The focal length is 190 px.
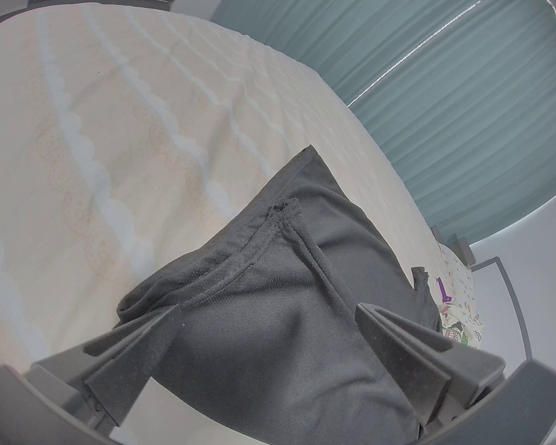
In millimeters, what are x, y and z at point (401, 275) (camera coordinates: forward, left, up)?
(322, -237, -101)

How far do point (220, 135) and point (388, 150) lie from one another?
1588mm

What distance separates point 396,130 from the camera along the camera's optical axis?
1.24 m

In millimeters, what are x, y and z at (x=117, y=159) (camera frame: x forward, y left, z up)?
(98, 107, 42)

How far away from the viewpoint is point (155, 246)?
97mm

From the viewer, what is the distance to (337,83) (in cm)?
124.3

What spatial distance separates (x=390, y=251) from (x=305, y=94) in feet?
1.51

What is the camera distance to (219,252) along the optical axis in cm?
11.4

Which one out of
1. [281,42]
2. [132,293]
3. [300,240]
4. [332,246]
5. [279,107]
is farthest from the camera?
[281,42]

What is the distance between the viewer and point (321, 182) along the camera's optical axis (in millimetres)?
239

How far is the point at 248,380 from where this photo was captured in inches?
3.56

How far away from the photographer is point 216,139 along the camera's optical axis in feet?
0.54

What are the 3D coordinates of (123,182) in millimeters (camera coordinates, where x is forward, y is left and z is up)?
(96, 98, 25)

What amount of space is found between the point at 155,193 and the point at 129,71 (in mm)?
154

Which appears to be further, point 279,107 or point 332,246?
point 279,107

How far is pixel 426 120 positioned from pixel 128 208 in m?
1.74

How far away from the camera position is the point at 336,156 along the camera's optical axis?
36.6cm

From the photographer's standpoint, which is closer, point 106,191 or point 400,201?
point 106,191

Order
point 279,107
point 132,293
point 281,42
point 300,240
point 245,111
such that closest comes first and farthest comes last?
point 132,293, point 300,240, point 245,111, point 279,107, point 281,42

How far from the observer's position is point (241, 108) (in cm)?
21.7

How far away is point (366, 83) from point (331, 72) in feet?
0.93

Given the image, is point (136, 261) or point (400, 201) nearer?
point (136, 261)

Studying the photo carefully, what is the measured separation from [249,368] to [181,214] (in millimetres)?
104
